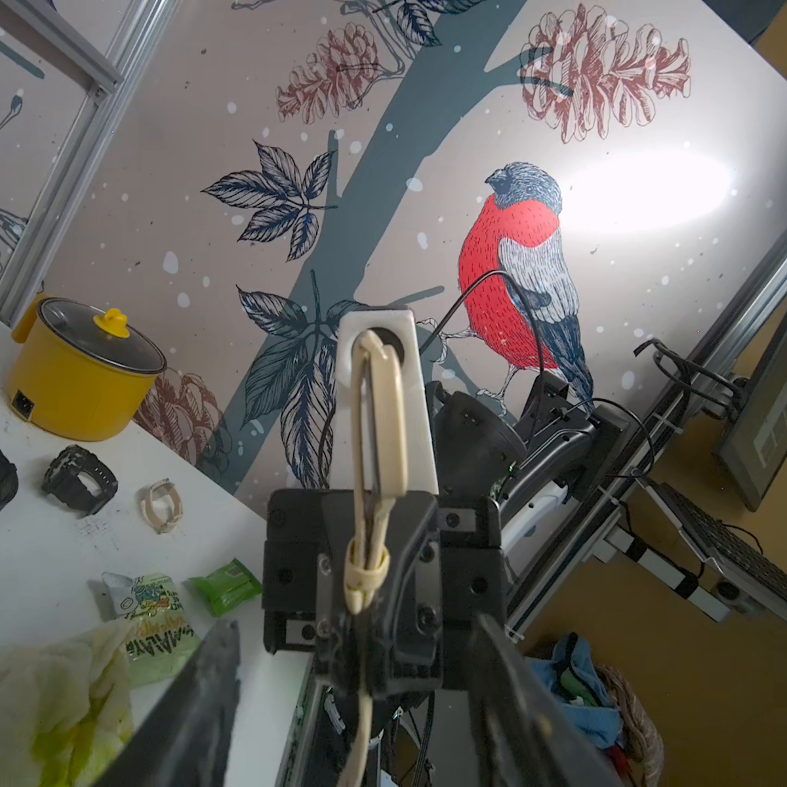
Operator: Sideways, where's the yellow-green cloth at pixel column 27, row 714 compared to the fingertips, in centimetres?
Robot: Left by 19.1 centimetres.
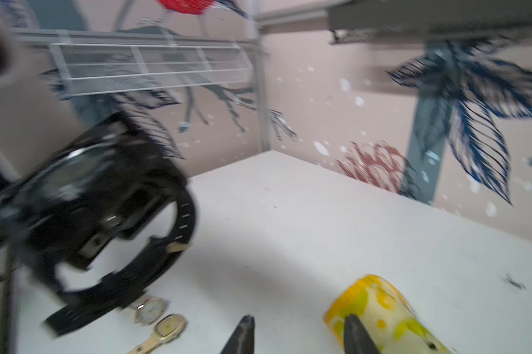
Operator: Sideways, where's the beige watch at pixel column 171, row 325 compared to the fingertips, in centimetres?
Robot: Left by 17.7 centimetres.
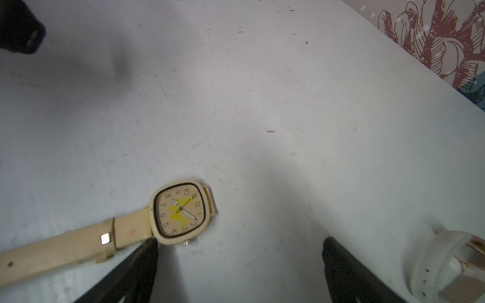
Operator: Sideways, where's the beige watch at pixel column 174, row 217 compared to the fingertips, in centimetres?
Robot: Left by 4.0 centimetres.
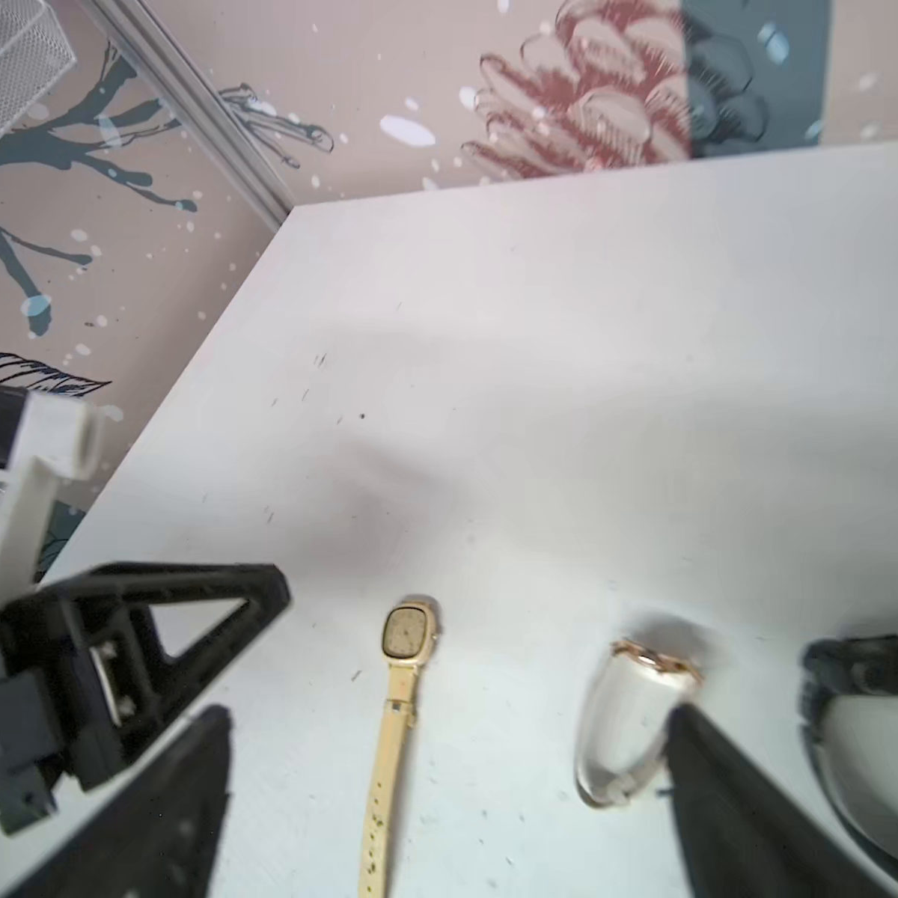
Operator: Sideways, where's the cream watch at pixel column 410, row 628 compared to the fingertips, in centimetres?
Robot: Left by 2.5 centimetres.
